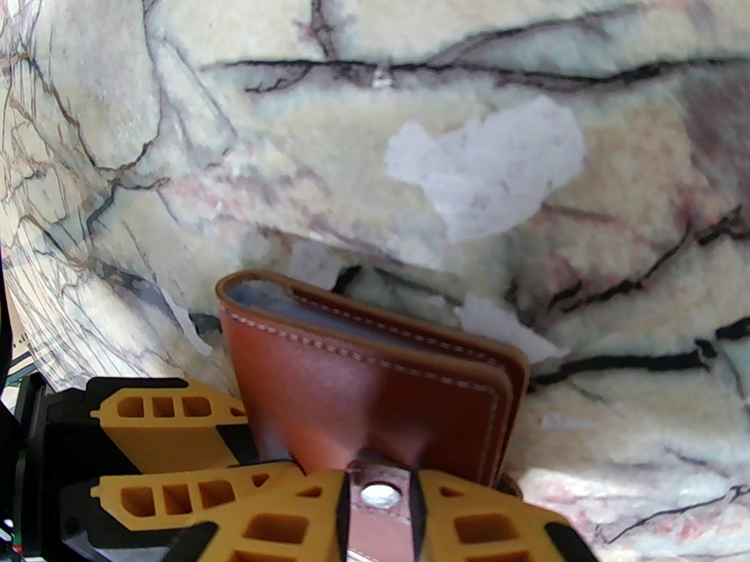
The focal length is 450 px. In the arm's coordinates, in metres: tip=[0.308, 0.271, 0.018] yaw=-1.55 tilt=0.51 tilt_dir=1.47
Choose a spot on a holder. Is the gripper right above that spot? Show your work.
Holder: at (374, 377)
Going straight down, the gripper lands at: (395, 450)
Error right in the image ≈ -0.005 m
Error up in the image ≈ 0.022 m
Image right, in the arm's axes = (cos(yaw), sin(yaw)) = (cos(-1.55), sin(-1.55)) = (0.021, -1.000)
Image up, in the arm's axes = (-sin(yaw), cos(yaw)) = (1.000, 0.021)
Move = error right × image right + error up × image up = -0.005 × (0.021, -1.000) + 0.022 × (1.000, 0.021) = (0.022, 0.005) m
Goal = tip + move = (0.308, 0.271) + (0.022, 0.005) = (0.330, 0.276) m
Distance to move = √(0.022² + 0.005²) = 0.023 m
Lined up (within 0.02 m)? 0.023 ≥ 0.02, so no
